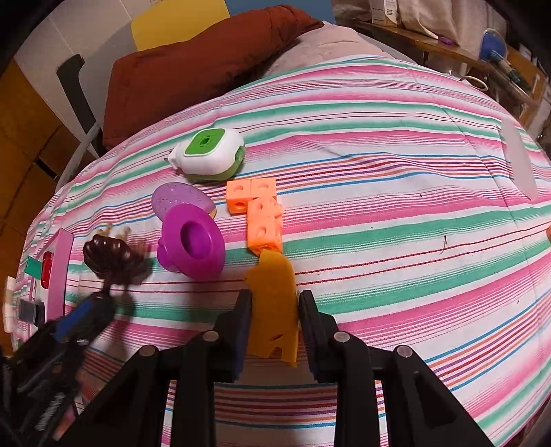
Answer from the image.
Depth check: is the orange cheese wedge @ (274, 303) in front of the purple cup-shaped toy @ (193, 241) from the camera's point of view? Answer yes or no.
Yes
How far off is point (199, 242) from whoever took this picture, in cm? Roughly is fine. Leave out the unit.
14
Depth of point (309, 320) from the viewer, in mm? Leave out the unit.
93
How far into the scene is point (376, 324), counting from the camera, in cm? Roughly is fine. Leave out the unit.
12
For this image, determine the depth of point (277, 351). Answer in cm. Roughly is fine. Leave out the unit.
11
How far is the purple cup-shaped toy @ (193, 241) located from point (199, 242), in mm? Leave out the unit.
5
